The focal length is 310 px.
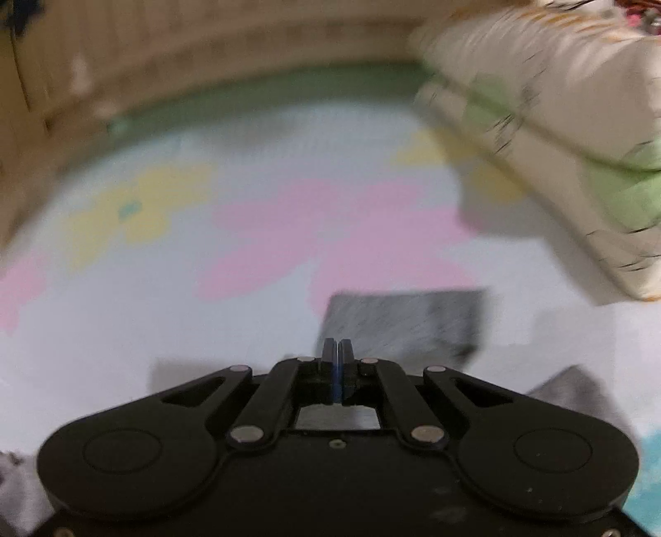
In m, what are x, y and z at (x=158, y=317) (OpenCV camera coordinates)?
(-0.191, 0.048, 0.279)

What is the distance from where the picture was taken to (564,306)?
250 millimetres

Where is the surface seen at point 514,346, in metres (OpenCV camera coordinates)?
(0.151, 0.065, 0.231)

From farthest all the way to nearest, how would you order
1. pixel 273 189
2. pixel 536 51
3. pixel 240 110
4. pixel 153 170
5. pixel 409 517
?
pixel 240 110, pixel 153 170, pixel 273 189, pixel 536 51, pixel 409 517

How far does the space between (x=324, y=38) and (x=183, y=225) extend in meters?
0.740

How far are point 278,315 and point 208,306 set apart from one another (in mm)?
77

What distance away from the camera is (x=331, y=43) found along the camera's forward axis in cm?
73.6

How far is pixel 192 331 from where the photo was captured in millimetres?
267

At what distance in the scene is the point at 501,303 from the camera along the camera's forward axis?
261mm

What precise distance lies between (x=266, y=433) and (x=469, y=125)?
1.735ft

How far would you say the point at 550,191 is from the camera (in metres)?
0.298

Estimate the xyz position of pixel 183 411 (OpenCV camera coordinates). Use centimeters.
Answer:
(-3.6, 3.2, 5.9)

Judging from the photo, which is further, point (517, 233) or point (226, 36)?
point (226, 36)

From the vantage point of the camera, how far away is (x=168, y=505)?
3.2 cm

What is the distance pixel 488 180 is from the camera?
0.389m

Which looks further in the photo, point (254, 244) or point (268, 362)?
point (254, 244)

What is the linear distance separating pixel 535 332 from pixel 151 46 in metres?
1.152

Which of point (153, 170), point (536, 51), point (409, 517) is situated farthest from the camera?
point (153, 170)

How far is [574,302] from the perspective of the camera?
0.824ft

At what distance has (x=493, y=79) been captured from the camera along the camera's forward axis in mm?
325

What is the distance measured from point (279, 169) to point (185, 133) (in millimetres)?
367

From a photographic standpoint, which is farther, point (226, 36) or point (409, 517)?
point (226, 36)

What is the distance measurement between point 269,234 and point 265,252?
1.12 inches
